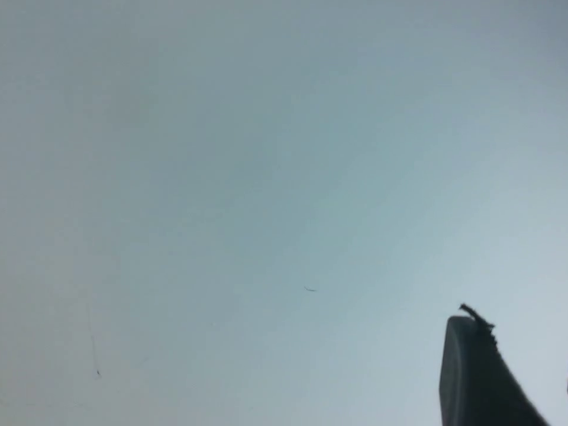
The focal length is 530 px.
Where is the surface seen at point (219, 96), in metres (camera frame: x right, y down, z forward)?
(-0.073, -0.131, 0.613)

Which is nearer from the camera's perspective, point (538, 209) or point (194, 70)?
point (194, 70)

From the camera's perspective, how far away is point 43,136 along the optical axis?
608 mm

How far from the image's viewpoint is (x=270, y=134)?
62.3 centimetres

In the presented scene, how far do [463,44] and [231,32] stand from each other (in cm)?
27.0

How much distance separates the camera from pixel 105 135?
61.2 cm

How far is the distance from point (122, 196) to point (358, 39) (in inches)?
12.76

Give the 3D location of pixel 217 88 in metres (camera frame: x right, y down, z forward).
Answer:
(-0.074, -0.140, 0.612)

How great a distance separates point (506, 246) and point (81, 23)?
557 millimetres

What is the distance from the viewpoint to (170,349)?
2.136ft

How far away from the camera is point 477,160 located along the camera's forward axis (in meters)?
0.642

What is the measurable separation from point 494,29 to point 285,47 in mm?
251

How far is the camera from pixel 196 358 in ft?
2.147

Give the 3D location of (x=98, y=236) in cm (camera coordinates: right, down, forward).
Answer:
(-21.0, 2.7, 62.8)

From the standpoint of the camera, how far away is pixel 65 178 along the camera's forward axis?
616 mm

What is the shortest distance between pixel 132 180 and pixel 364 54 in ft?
0.988

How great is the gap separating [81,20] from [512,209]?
0.542 meters

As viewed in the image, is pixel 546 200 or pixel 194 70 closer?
pixel 194 70

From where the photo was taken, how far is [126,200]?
24.58 inches

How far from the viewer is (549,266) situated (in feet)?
2.190

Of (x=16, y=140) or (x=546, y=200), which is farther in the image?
(x=546, y=200)
